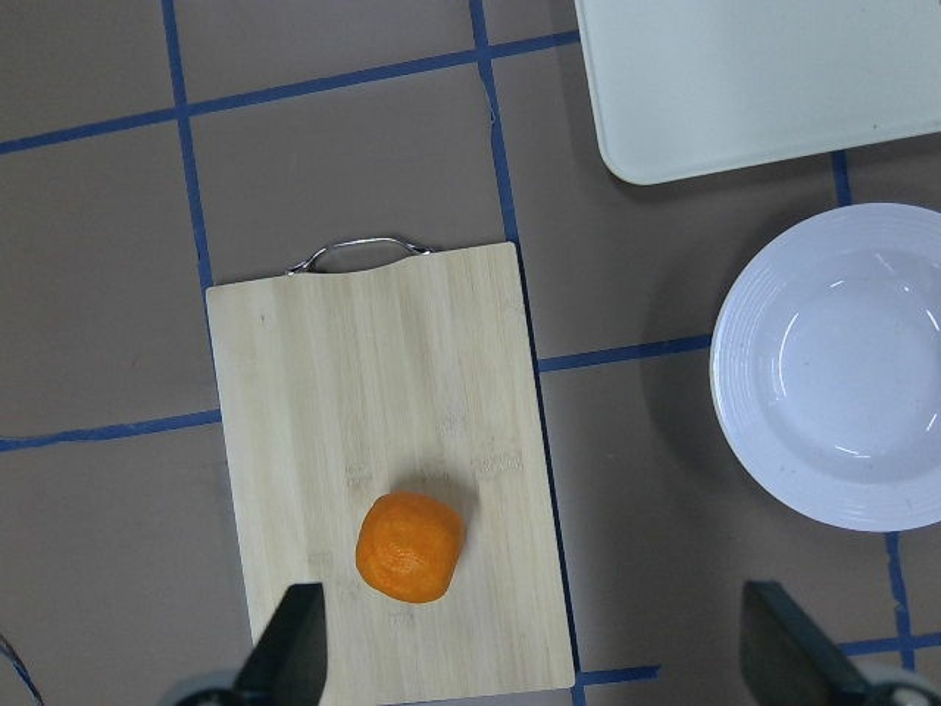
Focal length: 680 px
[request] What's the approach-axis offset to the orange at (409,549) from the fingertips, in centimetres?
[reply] 27.5 cm
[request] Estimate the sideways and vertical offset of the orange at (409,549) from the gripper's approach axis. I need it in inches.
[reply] 2.2 in left; 4.0 in down
